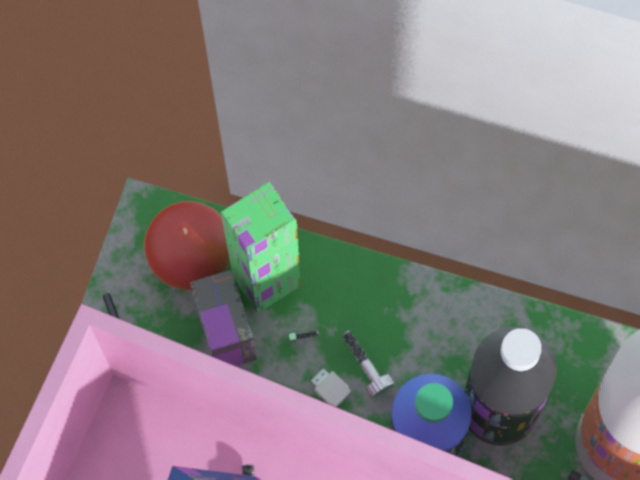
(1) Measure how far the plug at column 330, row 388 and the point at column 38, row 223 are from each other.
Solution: 2.8 feet.
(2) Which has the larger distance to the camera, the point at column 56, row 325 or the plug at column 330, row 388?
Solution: The point at column 56, row 325.
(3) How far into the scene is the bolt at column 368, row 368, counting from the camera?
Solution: 5.5 feet.
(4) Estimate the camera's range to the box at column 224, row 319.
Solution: 5.3 feet.
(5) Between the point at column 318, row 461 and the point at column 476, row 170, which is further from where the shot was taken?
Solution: The point at column 476, row 170.
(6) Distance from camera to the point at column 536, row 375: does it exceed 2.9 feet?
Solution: Yes.
